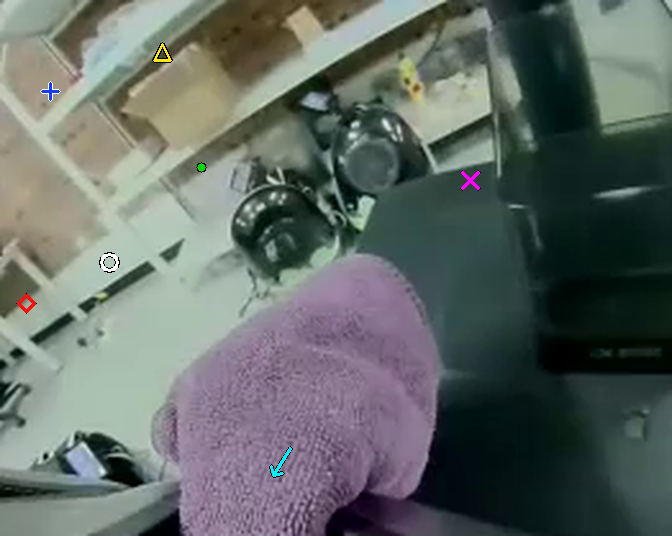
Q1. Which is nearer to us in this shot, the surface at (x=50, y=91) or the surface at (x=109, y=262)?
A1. the surface at (x=50, y=91)

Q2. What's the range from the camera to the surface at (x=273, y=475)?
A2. 0.08 m

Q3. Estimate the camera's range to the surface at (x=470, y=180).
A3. 0.27 m

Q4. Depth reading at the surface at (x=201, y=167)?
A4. 2.04 m

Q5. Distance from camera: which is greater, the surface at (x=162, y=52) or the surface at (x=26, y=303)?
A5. the surface at (x=26, y=303)

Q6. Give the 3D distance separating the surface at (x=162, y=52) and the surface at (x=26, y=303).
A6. 2.20 m

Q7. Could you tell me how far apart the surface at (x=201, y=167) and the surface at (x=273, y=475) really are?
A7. 2.18 m

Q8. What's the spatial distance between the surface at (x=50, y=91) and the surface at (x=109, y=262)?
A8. 1.16 m

